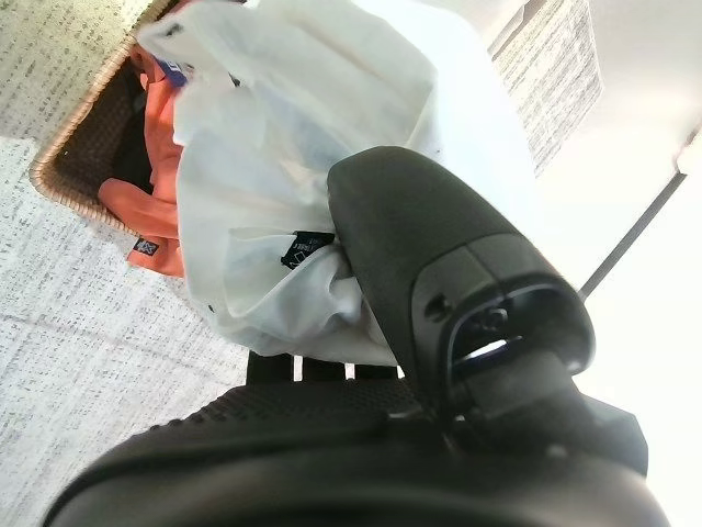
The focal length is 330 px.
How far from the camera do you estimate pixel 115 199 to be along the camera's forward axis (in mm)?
446

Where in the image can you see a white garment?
(297, 144)

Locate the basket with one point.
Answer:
[76, 148]
